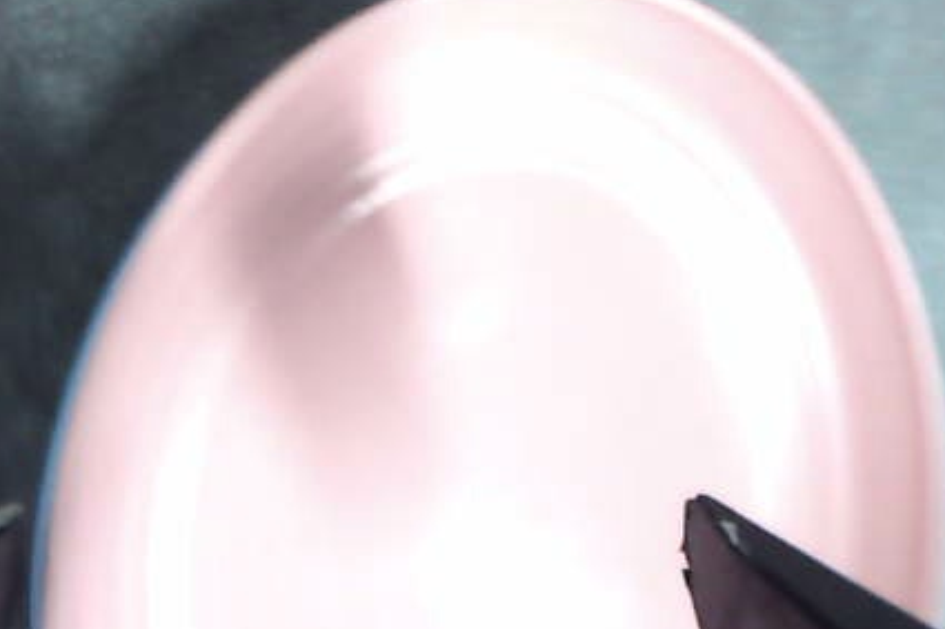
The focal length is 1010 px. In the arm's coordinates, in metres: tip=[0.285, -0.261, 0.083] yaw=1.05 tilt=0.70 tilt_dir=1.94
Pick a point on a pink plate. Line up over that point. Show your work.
Pink plate: pixel (516, 401)
Spot straight below the gripper: (216, 512)
Error right in the image ≈ 0.063 m
Error up in the image ≈ 0.020 m
Image right, in the arm's axes = (cos(yaw), sin(yaw)) = (cos(1.05), sin(1.05)) = (0.498, 0.867)
Image up, in the arm's axes = (-sin(yaw), cos(yaw)) = (-0.867, 0.498)
Move = error right · image right + error up · image up = 0.063 · (0.498, 0.867) + 0.020 · (-0.867, 0.498) = (0.014, 0.065) m
New position = tip + move = (0.285, -0.261) + (0.014, 0.065) = (0.299, -0.196) m
Distance to move = √(0.014² + 0.065²) = 0.066 m
Lined up before the move (within 0.02 m)? 0.066 ≥ 0.02, so no
